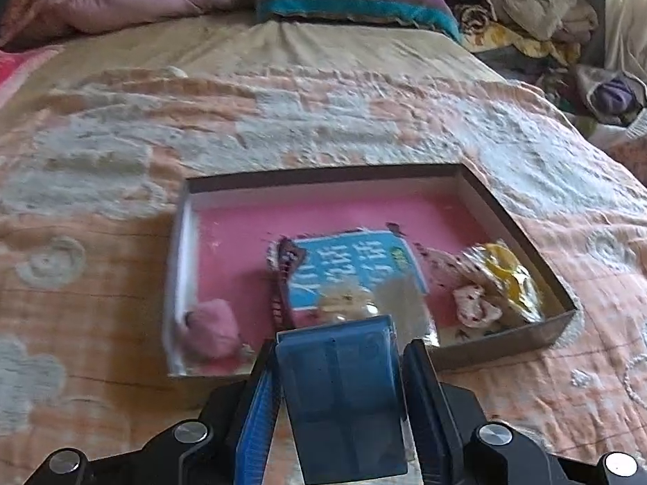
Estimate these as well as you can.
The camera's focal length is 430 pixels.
How wide is the small blue box at (339, 373), for grasping purposes?
[A] 6 centimeters
[B] 3 centimeters
[B] 3 centimeters

Camera-to-small blue box at (339, 373) range?
[A] 10 centimeters
[B] 19 centimeters
[A] 10 centimeters

how far is it the shallow box at (227, 226) to the small blue box at (339, 373)
[A] 63 centimeters
[B] 16 centimeters
[C] 32 centimeters
[D] 8 centimeters
[C] 32 centimeters

